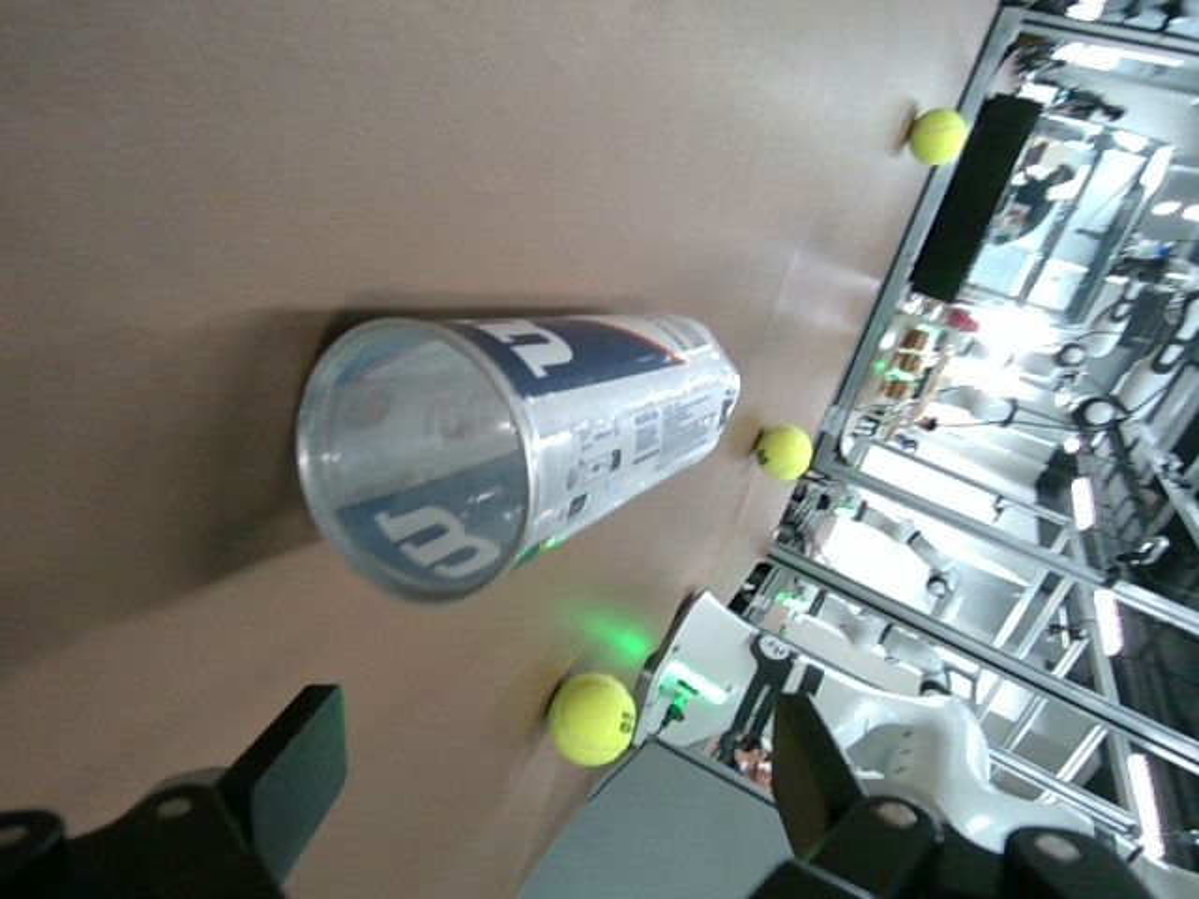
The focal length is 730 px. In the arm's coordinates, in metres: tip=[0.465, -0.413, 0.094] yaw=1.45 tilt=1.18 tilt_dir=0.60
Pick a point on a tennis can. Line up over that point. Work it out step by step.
Tennis can: at (527, 442)
Where the gripper would land: (248, 540)
Gap right in the image ≈ 0.047 m
Gap up in the image ≈ 0.032 m
Image right, in the arm's axes = (cos(yaw), sin(yaw)) = (cos(1.45), sin(1.45)) = (0.121, 0.993)
Image up, in the arm's axes = (-sin(yaw), cos(yaw)) = (-0.993, 0.121)
Move = gap right × image right + gap up × image up = 0.047 × (0.121, 0.993) + 0.032 × (-0.993, 0.121) = (-0.026, 0.051) m
Target = tip + move = (0.465, -0.413) + (-0.026, 0.051) = (0.439, -0.362) m
Length of the move = √((-0.026)² + 0.051²) = 0.057 m
Lined up to begin with (within 0.02 m)? 0.057 ≥ 0.02, so no
